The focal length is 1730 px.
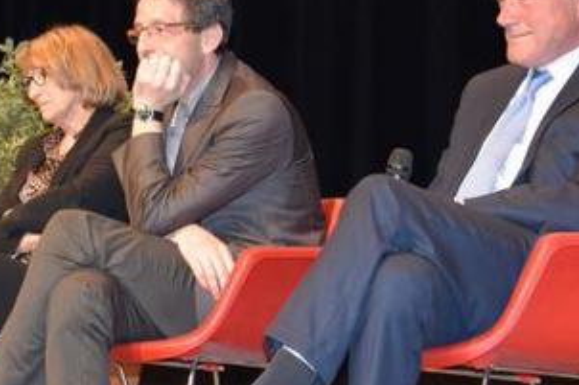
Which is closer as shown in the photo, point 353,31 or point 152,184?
point 152,184

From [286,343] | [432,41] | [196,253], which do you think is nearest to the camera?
[286,343]

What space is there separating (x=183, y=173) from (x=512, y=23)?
731 millimetres

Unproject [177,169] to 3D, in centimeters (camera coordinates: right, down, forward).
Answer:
(-23, -5, 363)

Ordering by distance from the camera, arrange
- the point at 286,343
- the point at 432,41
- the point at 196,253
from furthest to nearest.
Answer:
the point at 432,41 → the point at 196,253 → the point at 286,343

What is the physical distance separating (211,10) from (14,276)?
0.72 metres

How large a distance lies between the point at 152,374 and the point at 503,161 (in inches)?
132

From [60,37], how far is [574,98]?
1.55m

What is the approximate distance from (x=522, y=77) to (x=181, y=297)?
834 mm

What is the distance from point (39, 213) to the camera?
159 inches

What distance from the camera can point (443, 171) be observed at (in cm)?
358

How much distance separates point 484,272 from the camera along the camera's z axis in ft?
9.72

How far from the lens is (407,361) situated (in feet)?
9.12

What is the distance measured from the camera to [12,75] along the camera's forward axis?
230 inches

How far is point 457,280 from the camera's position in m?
2.93

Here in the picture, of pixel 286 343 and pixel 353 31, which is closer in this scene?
pixel 286 343

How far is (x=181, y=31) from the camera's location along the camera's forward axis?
361 centimetres

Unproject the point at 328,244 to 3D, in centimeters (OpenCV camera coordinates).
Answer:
(6, 8, 286)

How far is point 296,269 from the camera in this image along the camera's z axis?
3466mm

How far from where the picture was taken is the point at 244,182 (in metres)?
3.47

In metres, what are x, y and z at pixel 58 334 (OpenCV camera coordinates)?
(-0.43, 0.27, 3.21)

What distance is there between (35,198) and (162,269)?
31.5 inches
